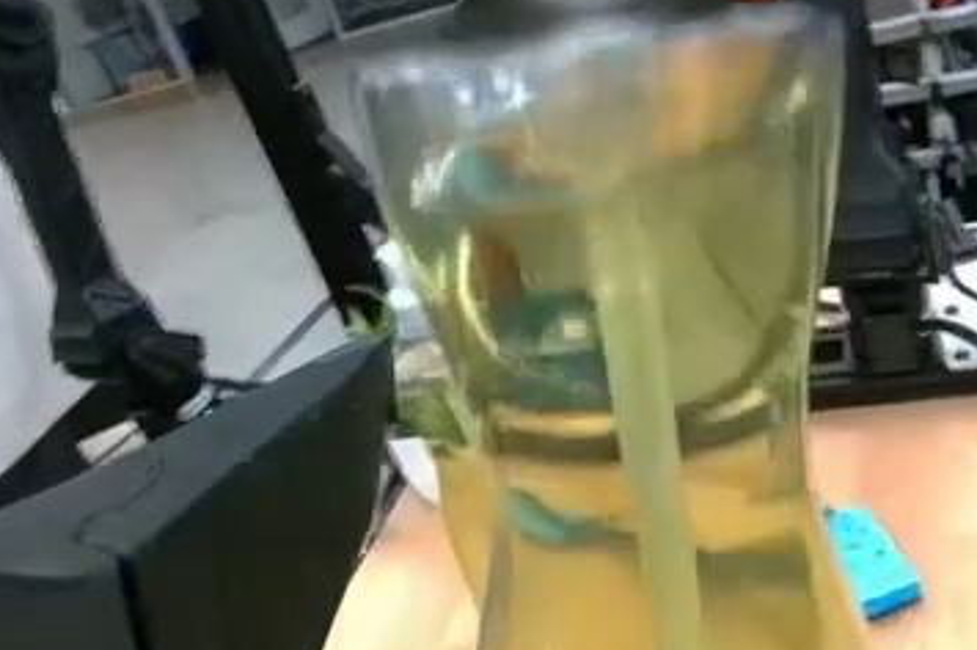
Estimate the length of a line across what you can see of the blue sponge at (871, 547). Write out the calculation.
Real size ≈ 6.1 cm
Opposite edges: (855, 508), (896, 610)
Size in pixels = √((896 - 855)² + (610 - 508)²) = 110 px
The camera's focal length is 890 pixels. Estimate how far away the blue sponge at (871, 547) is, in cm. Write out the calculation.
Distance from the camera = focal length · real size / size in pixels = 890 · 6.1 / 110 = 49.4 cm
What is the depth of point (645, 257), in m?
0.086
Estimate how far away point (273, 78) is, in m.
0.573
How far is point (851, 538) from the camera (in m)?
0.479
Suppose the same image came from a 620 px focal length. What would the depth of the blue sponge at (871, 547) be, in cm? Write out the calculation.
Distance from the camera = focal length · real size / size in pixels = 620 · 6.1 / 110 = 34.4 cm
